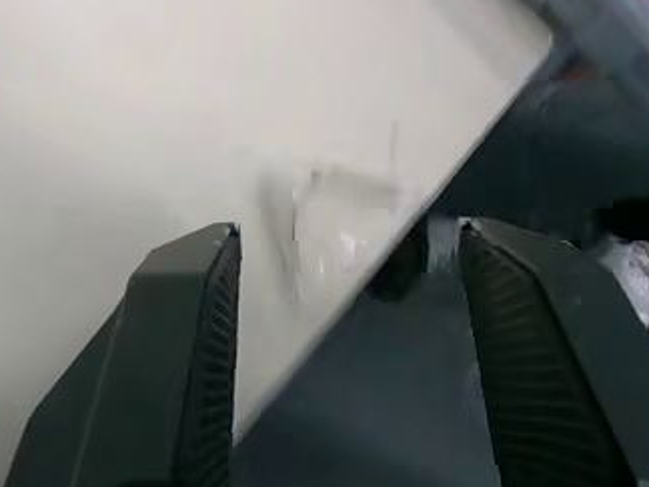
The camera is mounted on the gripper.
Query: Looking at this photo, what's the depth of point (445,65)? A rough figure will do.
Result: 0.20 metres
Query: Tell me how much more distant point (139,151) is than point (599,425). A rough figure will do.
Result: 0.08 metres
Query: What's the camera depth reading for point (327,175)? A rough figure will do.
Result: 0.17 metres
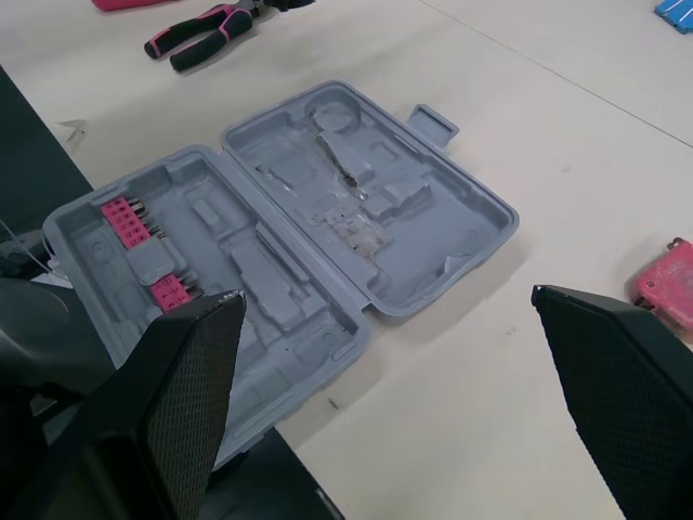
Query: Looking at this photo, what's the depth of point (216,180)? A rough figure will do.
Result: 0.31 metres
Query: Tell me how much more distant point (38,74) is than point (534,165). A rough figure will do.
Result: 0.07 metres
Query: What's the camera depth reading for point (329,447)? A rough figure will do.
Result: 0.21 metres
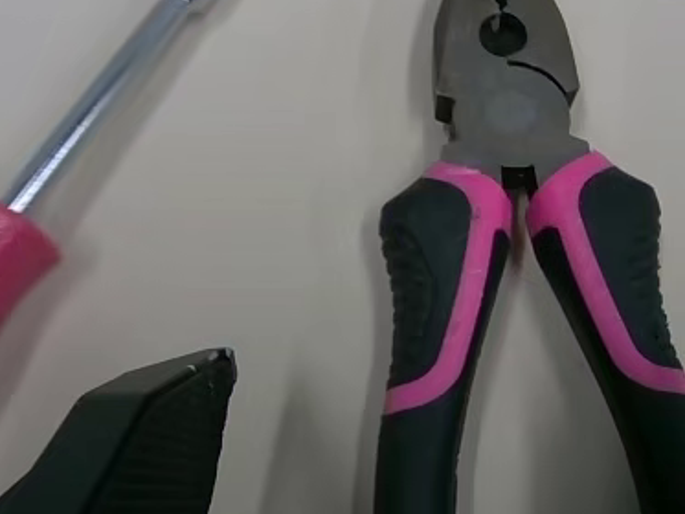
Query: Looking at this photo, what's the depth of point (364,305)? A rough figure will do.
Result: 0.14 metres
Query: Tell me how much more distant point (428,173) is than point (100,391). A rough figure will do.
Result: 0.05 metres
Query: What's the camera depth reading for point (445,448)? A rough figure will do.
Result: 0.10 metres
